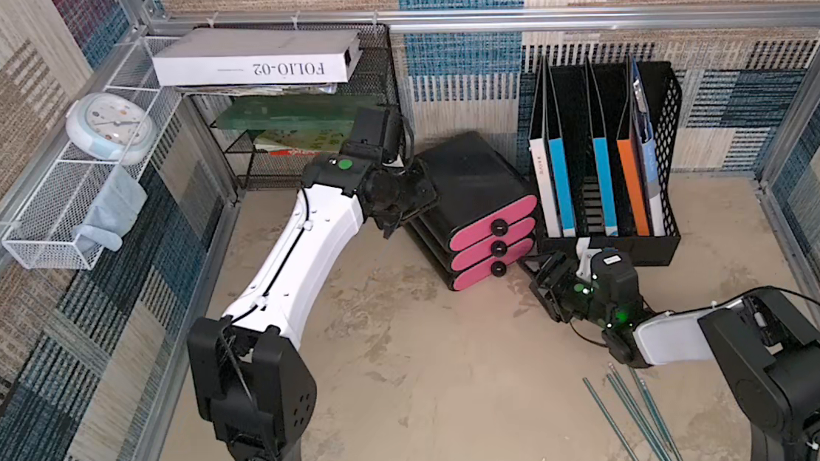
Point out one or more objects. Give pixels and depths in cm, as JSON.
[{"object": "black drawer cabinet", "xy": [473, 209], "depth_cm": 94.6}, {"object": "pink top drawer", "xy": [493, 224], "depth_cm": 94.7}, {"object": "white binder", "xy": [542, 168], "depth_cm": 90.4}]
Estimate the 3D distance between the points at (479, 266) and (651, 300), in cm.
32.4
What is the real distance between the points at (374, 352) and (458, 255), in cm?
22.5
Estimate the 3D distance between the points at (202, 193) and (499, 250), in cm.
65.1
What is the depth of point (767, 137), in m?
1.199
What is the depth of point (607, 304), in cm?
80.1
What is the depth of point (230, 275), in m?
1.090
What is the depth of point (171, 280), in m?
1.041
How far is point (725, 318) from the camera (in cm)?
57.2
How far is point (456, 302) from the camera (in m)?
1.038
